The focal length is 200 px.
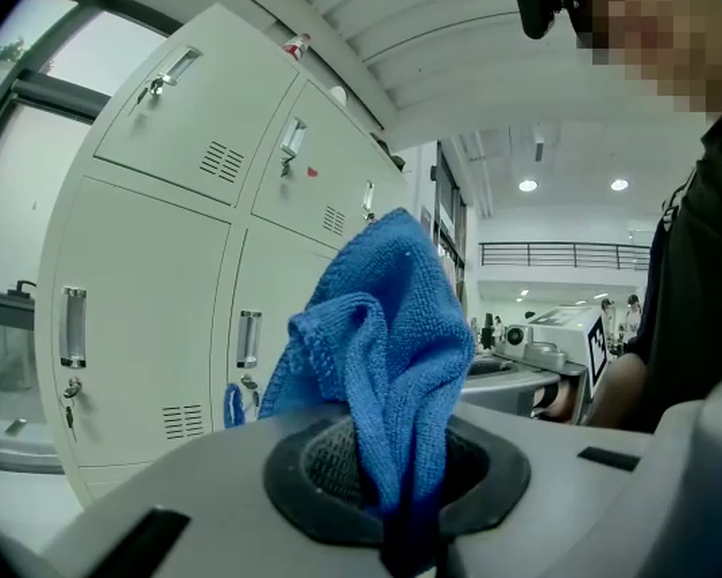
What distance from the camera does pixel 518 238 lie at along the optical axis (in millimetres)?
4415

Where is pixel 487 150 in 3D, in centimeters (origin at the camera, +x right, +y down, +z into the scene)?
(260.5, -300.8, 337.0)

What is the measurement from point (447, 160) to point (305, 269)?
4493 mm

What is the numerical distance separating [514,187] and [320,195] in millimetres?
5673

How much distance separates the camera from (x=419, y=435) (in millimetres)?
62

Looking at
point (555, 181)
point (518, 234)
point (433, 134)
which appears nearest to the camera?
point (433, 134)

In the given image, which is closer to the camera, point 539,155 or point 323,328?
point 323,328

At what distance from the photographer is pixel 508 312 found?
5057mm

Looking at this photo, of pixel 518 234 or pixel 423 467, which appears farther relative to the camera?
pixel 518 234

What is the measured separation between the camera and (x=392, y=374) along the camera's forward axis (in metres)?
0.08

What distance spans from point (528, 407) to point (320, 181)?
0.57 m

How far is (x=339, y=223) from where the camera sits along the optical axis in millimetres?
544

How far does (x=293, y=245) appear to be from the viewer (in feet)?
1.44

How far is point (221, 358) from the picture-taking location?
0.32 meters

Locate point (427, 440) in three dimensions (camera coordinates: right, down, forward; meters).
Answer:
(0.023, 0.055, 0.060)

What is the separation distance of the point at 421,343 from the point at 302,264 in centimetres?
42.3

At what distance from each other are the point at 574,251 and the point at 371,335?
21.345ft

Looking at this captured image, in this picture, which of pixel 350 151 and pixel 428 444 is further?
pixel 350 151

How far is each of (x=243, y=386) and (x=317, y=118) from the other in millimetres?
653

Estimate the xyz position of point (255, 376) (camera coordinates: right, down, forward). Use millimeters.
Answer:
(-211, 169, 368)

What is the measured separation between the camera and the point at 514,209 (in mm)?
4529

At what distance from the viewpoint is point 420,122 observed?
1.30m

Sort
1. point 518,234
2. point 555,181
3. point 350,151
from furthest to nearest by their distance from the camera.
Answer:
1. point 518,234
2. point 555,181
3. point 350,151
